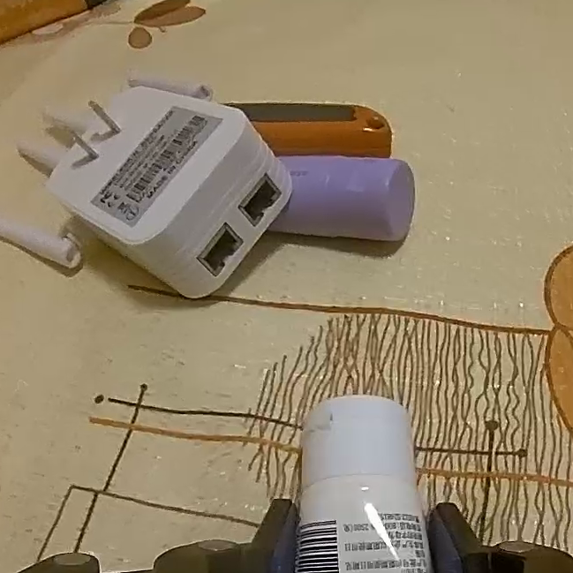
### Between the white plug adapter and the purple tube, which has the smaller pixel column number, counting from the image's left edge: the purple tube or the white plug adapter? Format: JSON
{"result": "the white plug adapter"}

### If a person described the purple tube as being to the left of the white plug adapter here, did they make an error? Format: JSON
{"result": "yes"}

